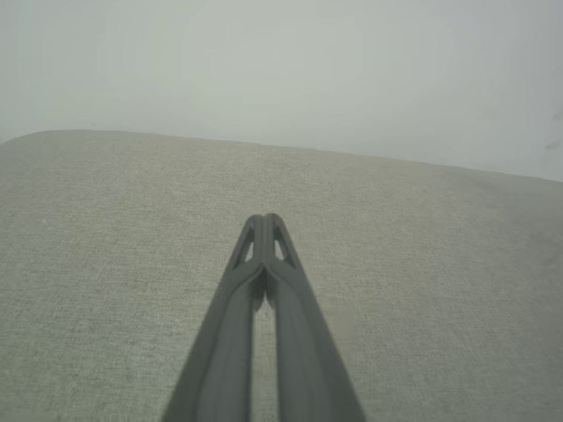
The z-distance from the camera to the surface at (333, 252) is 28 cm.
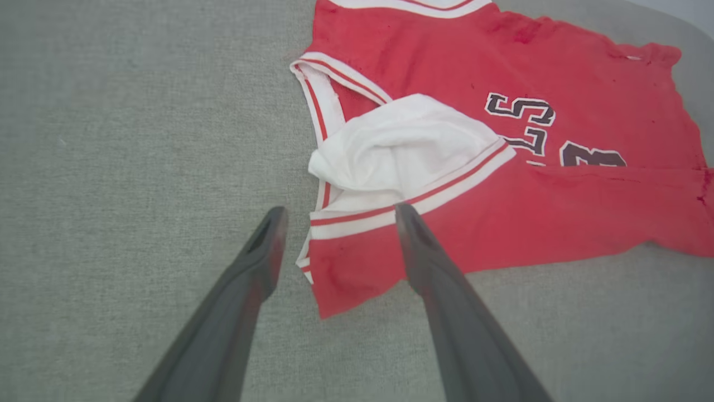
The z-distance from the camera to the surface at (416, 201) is 19 cm.
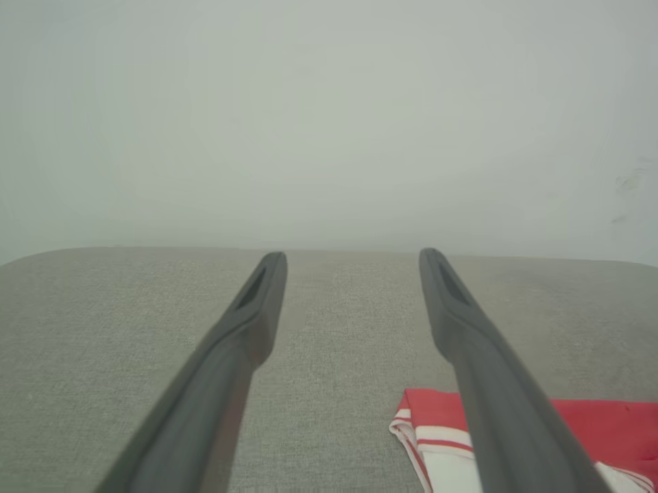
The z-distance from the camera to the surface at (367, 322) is 37 cm.
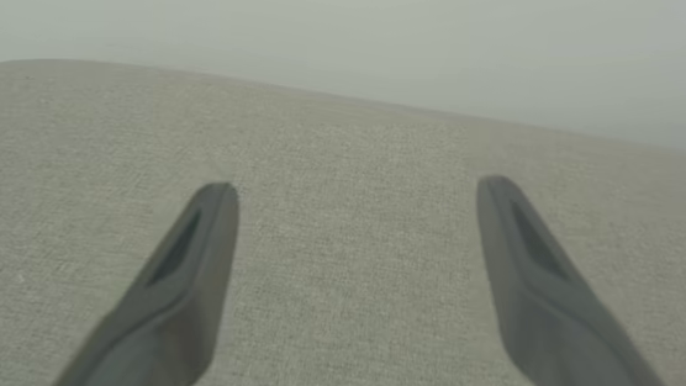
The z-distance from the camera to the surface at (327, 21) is 65 cm.
